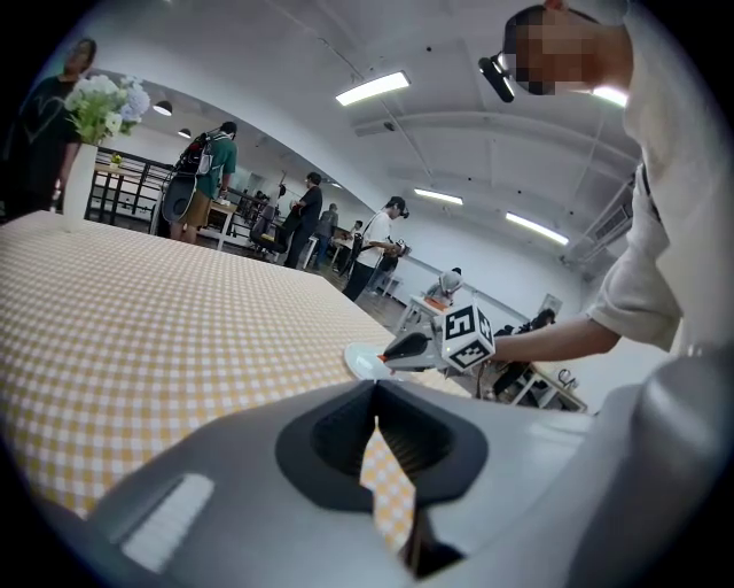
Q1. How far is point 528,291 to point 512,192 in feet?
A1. It's about 7.3 ft.

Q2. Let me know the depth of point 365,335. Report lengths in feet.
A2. I'd estimate 1.7 ft.

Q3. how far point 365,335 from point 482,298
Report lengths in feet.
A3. It's about 14.1 ft.

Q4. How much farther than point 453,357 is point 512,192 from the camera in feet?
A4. Estimated 7.6 ft.

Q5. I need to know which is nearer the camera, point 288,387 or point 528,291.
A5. The nearer one is point 288,387.

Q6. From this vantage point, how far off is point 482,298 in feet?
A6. Around 12.5 ft.

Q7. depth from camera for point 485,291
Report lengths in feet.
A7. I'd estimate 12.3 ft.

